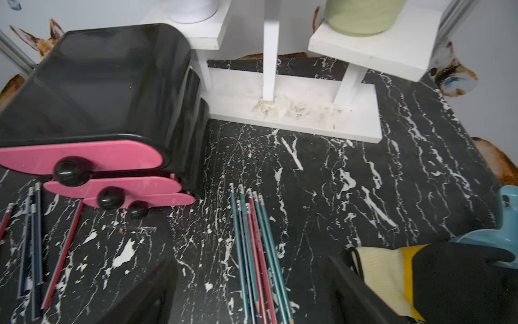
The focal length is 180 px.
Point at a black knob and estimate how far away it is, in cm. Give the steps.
Location: (72, 168)
Endpoints: (71, 186), (73, 156)
Size in the image = sqrt((73 - 71)^2 + (186 - 156)^2) = 30 px
Actual size ≈ 3.0 cm
Depth = focal length * actual size / size in the image = 180 * 3.0 / 30 = 18.0 cm
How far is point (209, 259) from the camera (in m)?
0.29
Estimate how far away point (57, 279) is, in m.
0.28
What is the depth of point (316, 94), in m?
0.42
